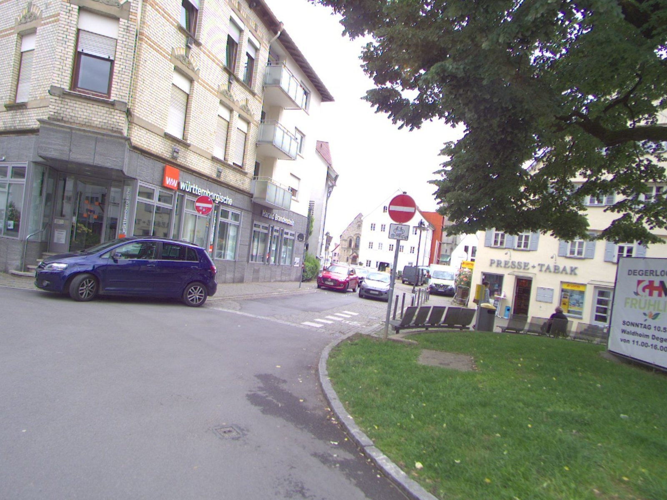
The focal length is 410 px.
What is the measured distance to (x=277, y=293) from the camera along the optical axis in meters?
16.9

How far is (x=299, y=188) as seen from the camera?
2488 cm

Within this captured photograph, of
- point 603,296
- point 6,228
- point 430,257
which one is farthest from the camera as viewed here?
point 430,257

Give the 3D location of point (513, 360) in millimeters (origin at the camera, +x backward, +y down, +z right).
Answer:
(-7227, 1833, 3079)

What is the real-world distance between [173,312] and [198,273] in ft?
5.00

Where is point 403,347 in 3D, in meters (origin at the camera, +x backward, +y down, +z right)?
(-7.93, 1.79, 1.32)

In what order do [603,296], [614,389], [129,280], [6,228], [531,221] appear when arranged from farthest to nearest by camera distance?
[603,296], [6,228], [531,221], [129,280], [614,389]

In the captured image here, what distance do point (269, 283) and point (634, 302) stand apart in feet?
53.1

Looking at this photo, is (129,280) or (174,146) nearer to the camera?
(129,280)

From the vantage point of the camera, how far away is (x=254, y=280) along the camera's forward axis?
799 inches

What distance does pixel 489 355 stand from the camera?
24.6 ft

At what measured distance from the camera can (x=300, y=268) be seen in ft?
85.9

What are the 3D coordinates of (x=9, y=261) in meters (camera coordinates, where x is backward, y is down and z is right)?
(-11.16, 0.30, -9.23)

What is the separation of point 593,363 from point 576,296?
1639cm

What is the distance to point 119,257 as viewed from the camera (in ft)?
29.5

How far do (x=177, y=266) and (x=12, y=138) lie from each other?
22.0 ft

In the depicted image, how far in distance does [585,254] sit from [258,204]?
1650 cm

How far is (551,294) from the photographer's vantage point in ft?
73.1

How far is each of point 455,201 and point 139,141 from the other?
919 centimetres

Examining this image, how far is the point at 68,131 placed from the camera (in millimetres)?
10120

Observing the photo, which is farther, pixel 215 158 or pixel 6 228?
pixel 215 158

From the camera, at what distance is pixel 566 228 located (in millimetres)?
12374

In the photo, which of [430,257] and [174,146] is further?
[430,257]
